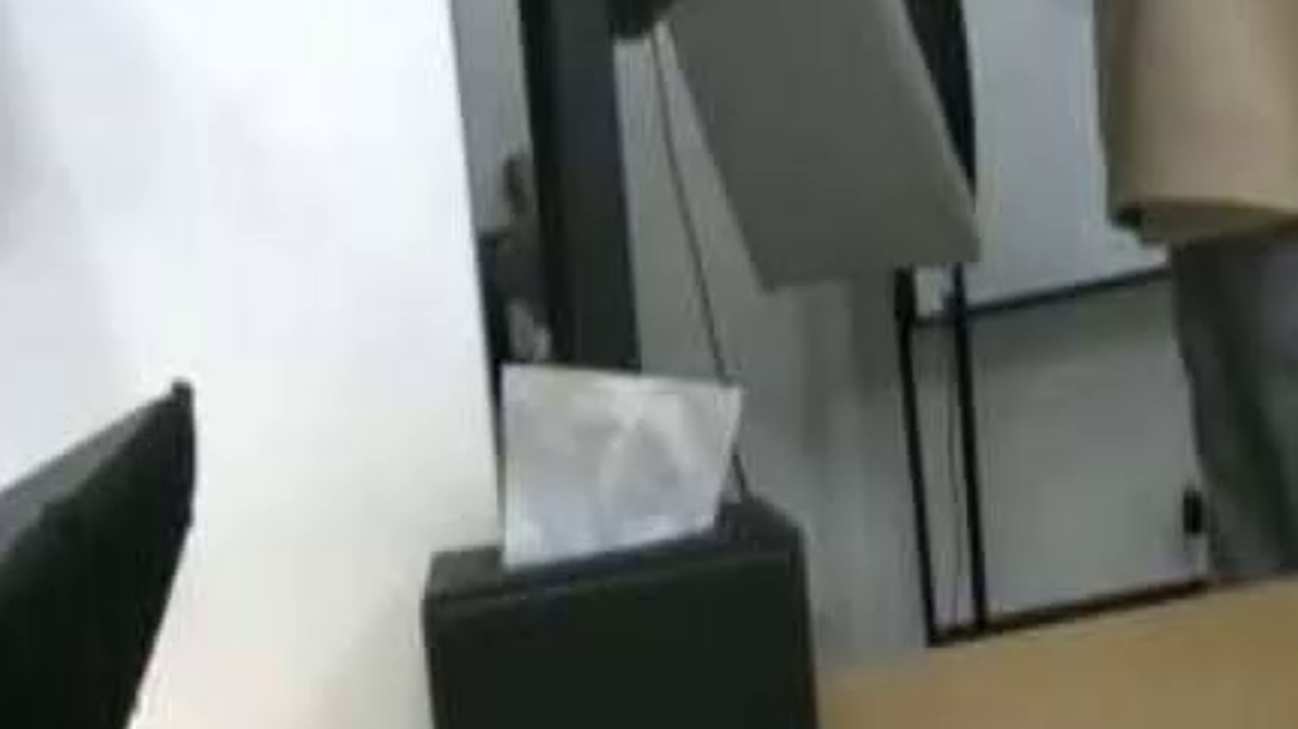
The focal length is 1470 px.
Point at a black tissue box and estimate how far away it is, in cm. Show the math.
Location: (636, 670)
Edges: (431, 695), (807, 626)
Size in the image = √((807 − 431)² + (695 − 626)²) = 382 px
Actual size ≈ 19.5 cm
Depth = focal length × actual size / size in the image = 1470 × 19.5 / 382 = 75.0 cm
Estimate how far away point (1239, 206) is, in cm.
129.1
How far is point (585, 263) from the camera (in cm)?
104.9
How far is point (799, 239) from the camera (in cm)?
219.4
